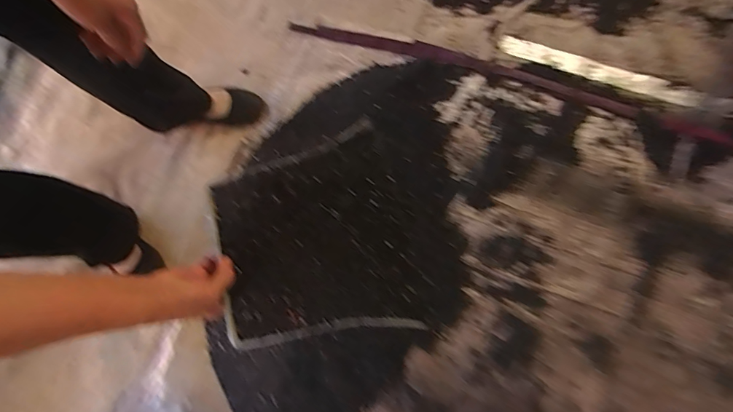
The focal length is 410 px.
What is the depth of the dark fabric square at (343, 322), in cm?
49.8
